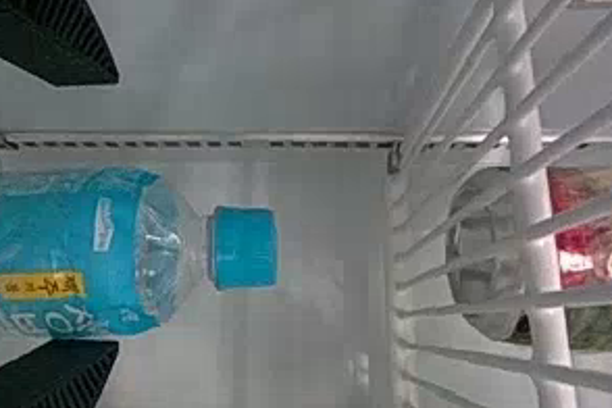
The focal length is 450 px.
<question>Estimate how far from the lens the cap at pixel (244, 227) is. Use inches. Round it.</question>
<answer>Around 6 in</answer>
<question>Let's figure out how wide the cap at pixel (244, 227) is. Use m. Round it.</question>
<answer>Around 0.02 m</answer>
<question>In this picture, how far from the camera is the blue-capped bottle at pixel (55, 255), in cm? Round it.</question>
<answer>Around 14 cm</answer>
